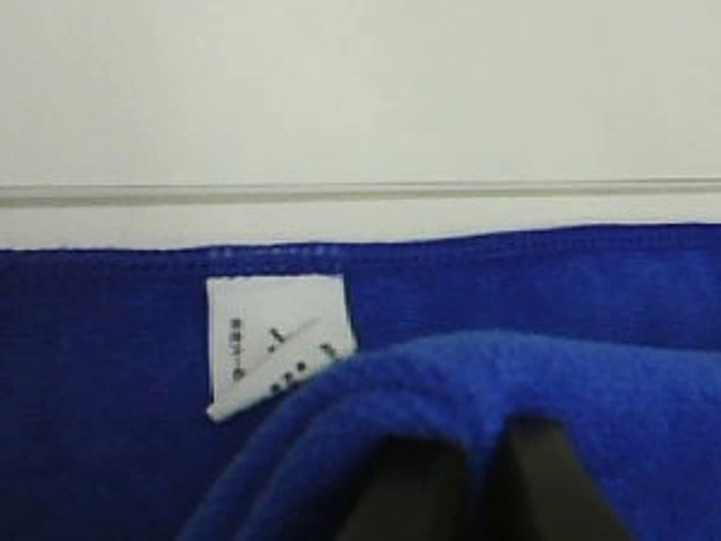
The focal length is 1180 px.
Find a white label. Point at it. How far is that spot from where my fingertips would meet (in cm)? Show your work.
Where the fingertips would meet: pixel (471, 506), depth: about 12.1 cm
White label: pixel (277, 349), depth: about 21.7 cm
Ahead = object depth - fingertip depth = 21.7 - 12.1 = 9.6 cm
Right of the fingertips: about -3.6 cm
Down from the fingertips: about -0.3 cm
Distance = sqrt(ahead^2 + right^2 + down^2) = sqrt(9.6^2 + (-3.6)^2 + (-0.3)^2) = 10.3 cm
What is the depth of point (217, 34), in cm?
25.0
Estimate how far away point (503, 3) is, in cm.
28.7
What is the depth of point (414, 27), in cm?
27.2
